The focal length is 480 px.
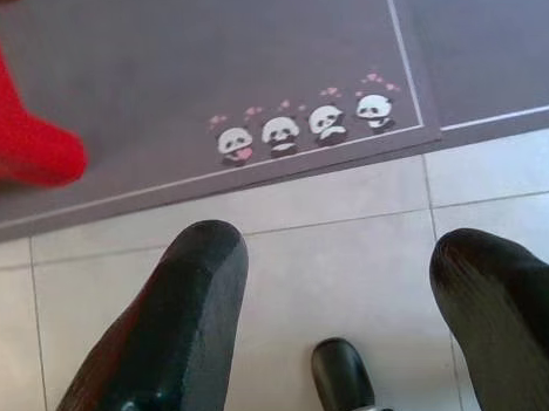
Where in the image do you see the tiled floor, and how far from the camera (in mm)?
[320,231], 658 mm

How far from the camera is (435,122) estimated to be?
2.120 feet

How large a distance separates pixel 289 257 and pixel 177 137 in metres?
0.231

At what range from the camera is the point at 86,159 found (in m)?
0.708

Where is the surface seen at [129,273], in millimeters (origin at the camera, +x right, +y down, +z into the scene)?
(-203, 96, 691)

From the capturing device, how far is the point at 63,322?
0.698 m

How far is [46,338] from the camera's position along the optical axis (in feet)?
2.295

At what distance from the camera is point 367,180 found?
655 mm

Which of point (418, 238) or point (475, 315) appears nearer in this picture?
point (475, 315)

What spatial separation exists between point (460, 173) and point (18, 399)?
698 millimetres

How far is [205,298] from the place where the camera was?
70 mm

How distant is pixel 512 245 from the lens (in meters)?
0.085

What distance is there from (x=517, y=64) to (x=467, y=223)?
0.762 feet

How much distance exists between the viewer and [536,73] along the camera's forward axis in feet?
2.091

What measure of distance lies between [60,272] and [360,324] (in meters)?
0.432

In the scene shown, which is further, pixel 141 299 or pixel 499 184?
pixel 499 184

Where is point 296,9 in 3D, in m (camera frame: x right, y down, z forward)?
(0.032, -0.279, 0.687)
